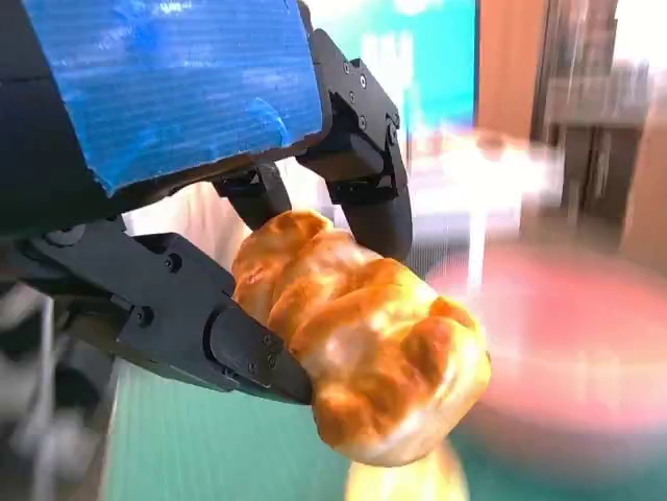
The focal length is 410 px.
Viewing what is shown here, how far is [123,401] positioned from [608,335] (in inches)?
16.99

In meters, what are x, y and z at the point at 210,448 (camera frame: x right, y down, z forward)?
(-0.097, 0.155, 0.323)

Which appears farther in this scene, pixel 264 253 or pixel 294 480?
pixel 294 480

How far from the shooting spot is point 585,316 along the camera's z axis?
1.156ft

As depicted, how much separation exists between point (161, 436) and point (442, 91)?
1021mm

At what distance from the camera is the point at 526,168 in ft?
3.212

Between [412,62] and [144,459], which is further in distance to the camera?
[412,62]

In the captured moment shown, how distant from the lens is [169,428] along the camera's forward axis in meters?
0.344

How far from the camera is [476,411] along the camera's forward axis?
0.300 metres

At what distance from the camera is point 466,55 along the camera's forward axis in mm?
1035

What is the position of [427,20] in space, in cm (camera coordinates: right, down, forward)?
(23.6, -57.4, 100.1)

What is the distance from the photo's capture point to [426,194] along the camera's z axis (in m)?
0.998

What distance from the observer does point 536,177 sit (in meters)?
0.992

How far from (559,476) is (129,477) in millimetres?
310

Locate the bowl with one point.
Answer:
[584, 343]

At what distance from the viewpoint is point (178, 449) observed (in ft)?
1.060

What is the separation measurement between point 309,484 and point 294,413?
72 millimetres

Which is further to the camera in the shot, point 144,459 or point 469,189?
point 469,189
